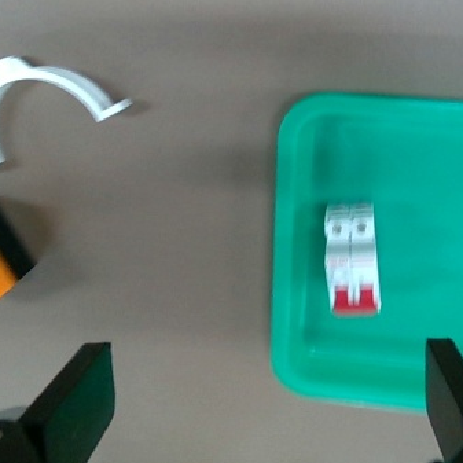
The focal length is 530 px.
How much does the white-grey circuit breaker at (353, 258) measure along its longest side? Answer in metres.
Approximately 0.079 m
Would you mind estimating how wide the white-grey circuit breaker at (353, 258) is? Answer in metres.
Approximately 0.036 m
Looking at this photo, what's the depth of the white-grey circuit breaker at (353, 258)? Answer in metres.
Approximately 0.370 m
